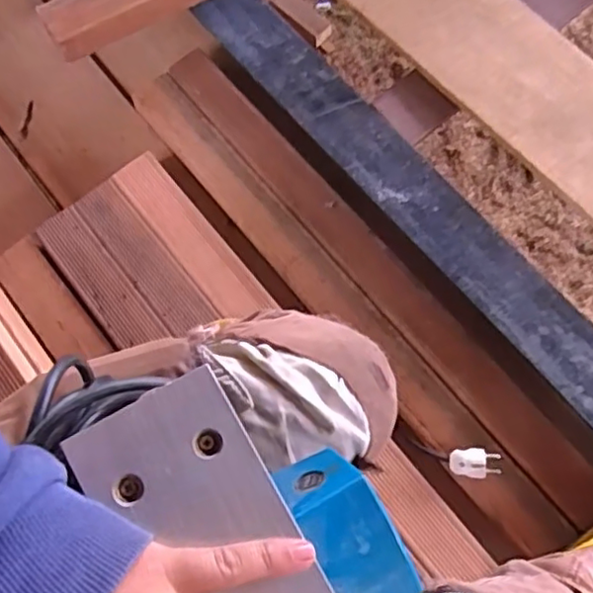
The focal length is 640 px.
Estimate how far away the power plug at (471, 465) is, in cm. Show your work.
Opposite edges: (448, 456), (501, 457)
Real size ≈ 6.8 cm
Apparent size = √((501 − 448)² + (457 − 456)²) = 53 px
Depth = focal length × real size / apparent size = 640 × 6.8 / 53 = 82.1 cm
